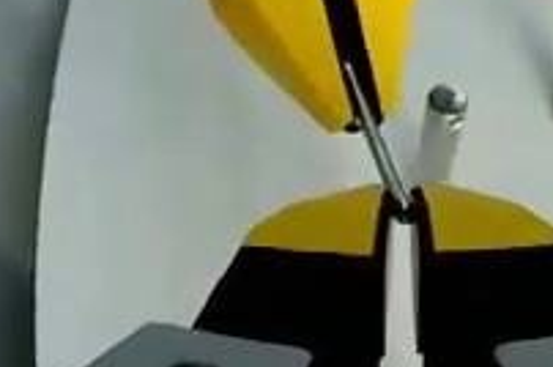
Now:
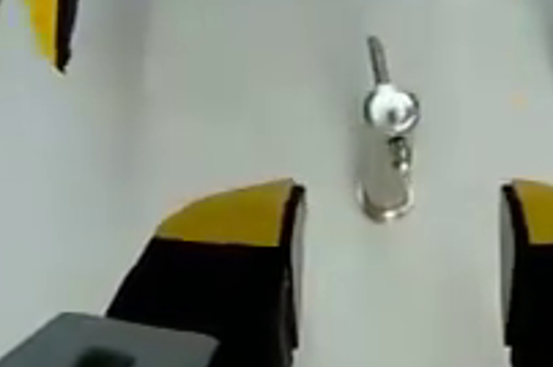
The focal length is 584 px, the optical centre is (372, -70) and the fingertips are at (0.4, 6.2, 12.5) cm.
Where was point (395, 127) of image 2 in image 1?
[455, 122]
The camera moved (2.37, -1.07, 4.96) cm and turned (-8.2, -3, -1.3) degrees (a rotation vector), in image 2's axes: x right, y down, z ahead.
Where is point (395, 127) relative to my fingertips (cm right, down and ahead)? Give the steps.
Same point in image 1: (455, 122)
Lens distortion: small
With the camera's turn undone = (455, 122) rotated by (8.2, 3, 1.3) degrees = (480, 36)
Parallax in y = 36 − 127 = -91 px
Pixels from centre = 36 − (-70) = 106 px
Depth = (focal length × move down − pixels from centre × move ahead) ÷ parallax = (584 × (-1.07) − 106 × 4.96) ÷ (-91) = (-624.88 − 525.76) ÷ (-91) = -1150.64 ÷ (-91) = 12.6 cm
Right of the camera = (x − centre x) × depth ÷ focal length = (395 − 372) × 12.6 ÷ 584 = 0.5 cm
Down from the camera = (y − centre y) × depth ÷ focal length = (127 − (-70)) × 12.6 ÷ 584 = 4.3 cm
Offset = (right, down, depth) − fingertips = (0.5, 4.3, 12.6) − (0.4, 6.2, 12.5) = (0.1, -1.9, 0.1) cm
Between the fingers? maybe
